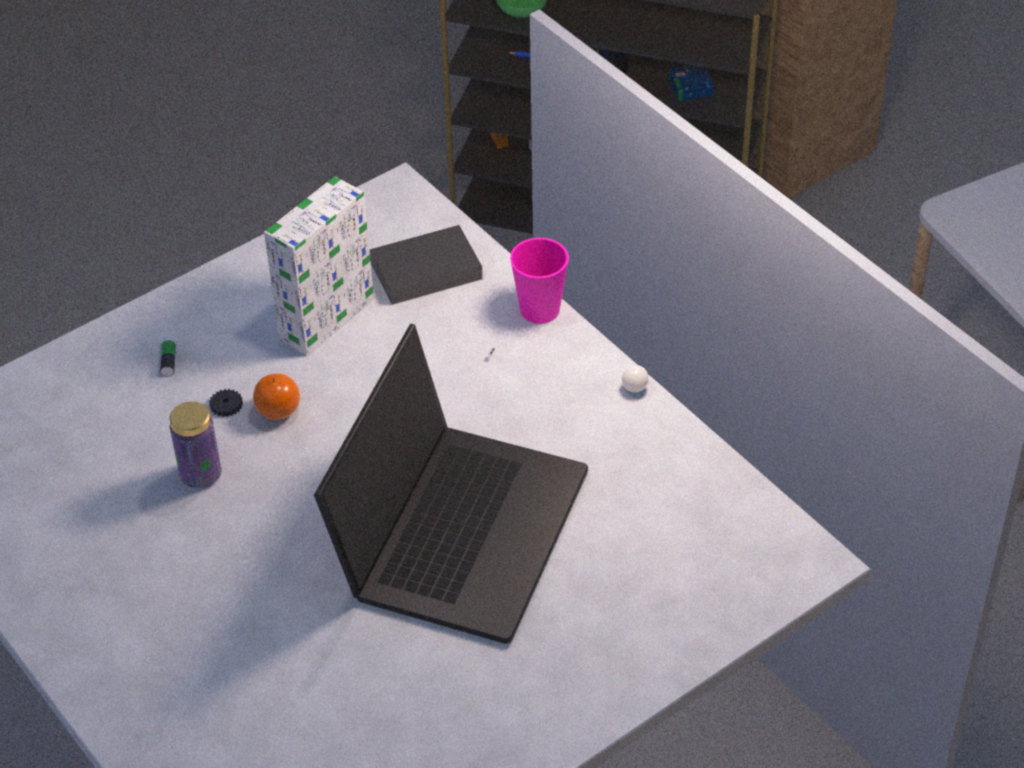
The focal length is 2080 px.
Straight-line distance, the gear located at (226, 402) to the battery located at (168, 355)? around 0.12 m
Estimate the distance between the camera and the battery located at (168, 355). around 3.10 m
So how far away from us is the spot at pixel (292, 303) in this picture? around 3.05 m
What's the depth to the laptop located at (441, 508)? around 2.89 m
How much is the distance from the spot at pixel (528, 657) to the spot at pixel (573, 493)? around 0.28 m
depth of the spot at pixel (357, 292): around 3.15 m
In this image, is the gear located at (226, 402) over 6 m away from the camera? no
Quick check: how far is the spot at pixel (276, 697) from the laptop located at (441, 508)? around 0.37 m
